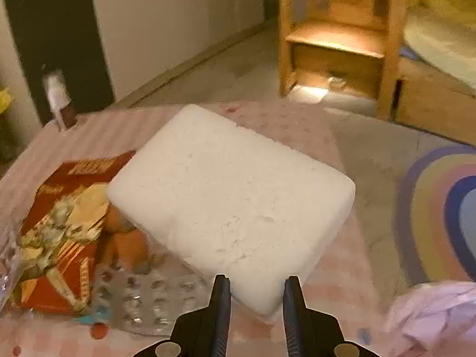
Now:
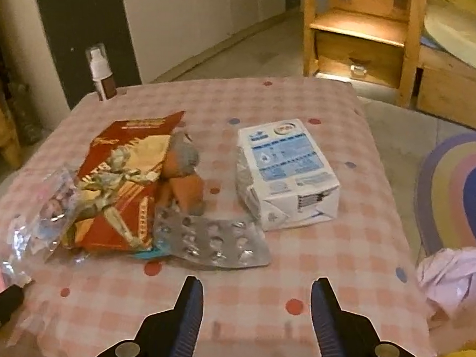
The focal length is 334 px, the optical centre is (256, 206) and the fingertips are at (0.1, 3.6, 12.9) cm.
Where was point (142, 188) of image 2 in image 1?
[82, 248]
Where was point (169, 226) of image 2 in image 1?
[110, 290]
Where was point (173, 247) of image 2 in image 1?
[113, 315]
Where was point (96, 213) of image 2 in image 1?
[38, 273]
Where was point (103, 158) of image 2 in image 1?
[47, 210]
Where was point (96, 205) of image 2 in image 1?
[38, 265]
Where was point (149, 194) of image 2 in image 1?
[89, 255]
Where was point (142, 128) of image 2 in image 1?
[88, 173]
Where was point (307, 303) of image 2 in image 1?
out of view
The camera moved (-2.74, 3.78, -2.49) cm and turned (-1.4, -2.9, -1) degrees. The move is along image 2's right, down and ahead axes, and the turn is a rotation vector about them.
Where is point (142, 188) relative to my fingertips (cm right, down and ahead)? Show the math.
Same point in image 1: (82, 248)
Lens distortion: too large to triangulate
Depth ≈ 25.6 cm
Right of the camera ≈ -9.1 cm
Down from the camera ≈ -1.5 cm
Offset = (right, down, depth) - fingertips = (-9.1, -1.5, 25.6) - (0.1, 3.6, 12.9) = (-9.2, -5.1, 12.7) cm
Would the fingertips close on that exact spot? no
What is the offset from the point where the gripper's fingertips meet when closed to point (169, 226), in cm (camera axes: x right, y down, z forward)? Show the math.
Same point in image 1: (110, 290)
Lens distortion: too large to triangulate
Depth ≈ 24.8 cm
Right of the camera = (x - centre x) · depth / focal length = (169 - 256) · 24.8 / 334 = -6.5 cm
Down from the camera = (y - centre y) · depth / focal length = (226 - 206) · 24.8 / 334 = 1.5 cm
Offset = (right, down, depth) - fingertips = (-6.5, 1.5, 24.8) - (0.1, 3.6, 12.9) = (-6.6, -2.1, 11.9) cm
Would the fingertips close on that exact spot? no
